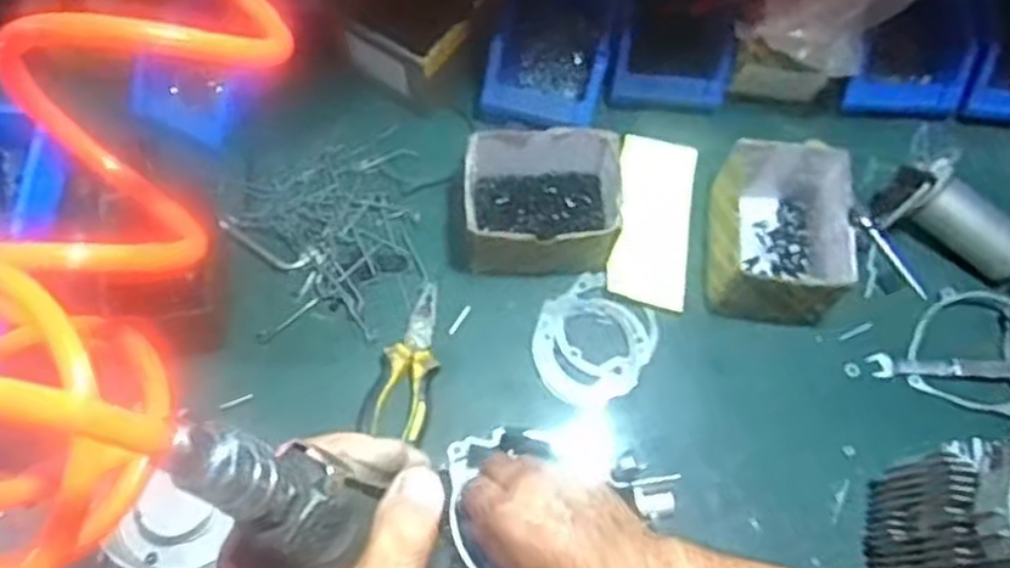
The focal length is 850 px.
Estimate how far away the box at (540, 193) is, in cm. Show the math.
Edges: (459, 202), (621, 202)
Real span: about 16.0 cm
Span in the image = 621 - 459 = 162 px
Distance from the camera = focal length * real span / span in the image = 850 * 16.0 / 162 = 84.0 cm
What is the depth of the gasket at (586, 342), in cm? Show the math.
Edges: (626, 302), (556, 399)
Real span: about 11.9 cm
Span in the image = sqrt((626 - 556)^2 + (399 - 302)^2) = 120 px
Distance from the camera = focal length * real span / span in the image = 850 * 11.9 / 120 = 84.3 cm
